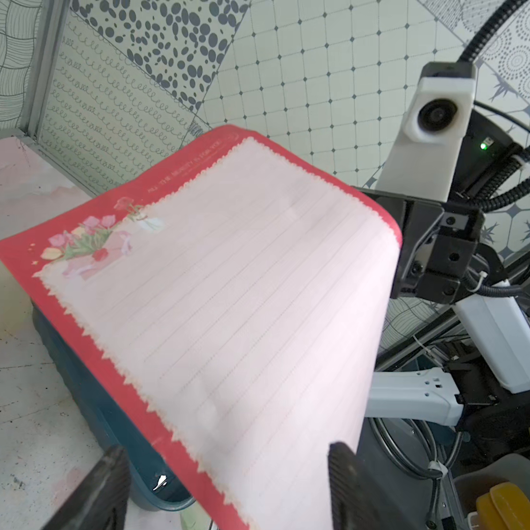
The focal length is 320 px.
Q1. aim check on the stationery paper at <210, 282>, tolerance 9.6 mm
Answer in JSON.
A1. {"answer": false}

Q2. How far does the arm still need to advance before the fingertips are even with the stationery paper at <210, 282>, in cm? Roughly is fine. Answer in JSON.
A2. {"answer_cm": 7}

